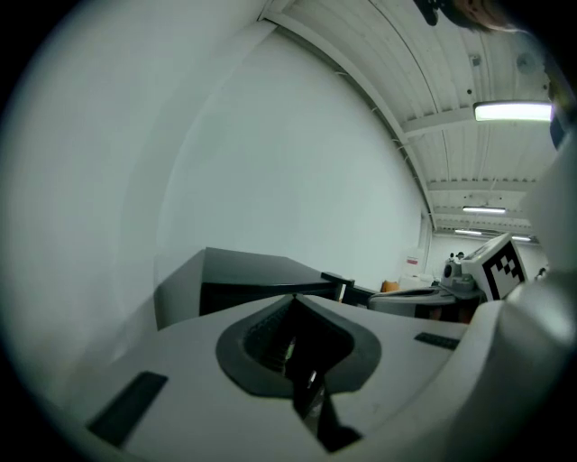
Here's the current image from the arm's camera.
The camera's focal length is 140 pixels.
**Question:** closer to camera: the fridge seen at (243, 276) or pixel (407, 276)?
**Answer:** The fridge seen at (243, 276).

**Question:** Report the depth value at pixel (288, 248).
**Answer:** Approximately 0.686 meters.

**Question:** Using depth, how far is the fridge seen at (243, 276) from pixel (205, 233)?
**Answer:** Approximately 0.324 meters.

**Question:** Depth of pixel (375, 140) from the viewer?
**Answer:** Approximately 1.127 meters.

**Question:** Quick one: depth of pixel (351, 220)?
**Answer:** Approximately 0.946 meters.

**Question:** Ranking pixel (274, 215) and pixel (205, 233) by distance from the camera, which comes out farther?
**Answer:** Pixel (274, 215).

**Question:** What's the distance to pixel (296, 155) from the camera position?
**Answer:** Approximately 0.662 meters.

